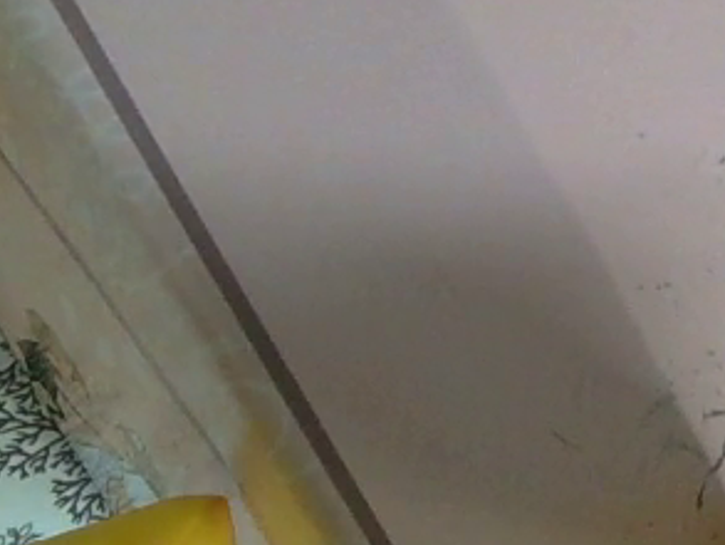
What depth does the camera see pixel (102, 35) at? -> 76 mm
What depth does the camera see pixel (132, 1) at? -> 78 mm
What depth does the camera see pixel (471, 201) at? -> 88 mm
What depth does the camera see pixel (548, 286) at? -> 90 mm
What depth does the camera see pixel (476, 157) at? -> 89 mm
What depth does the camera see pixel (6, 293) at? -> 129 mm
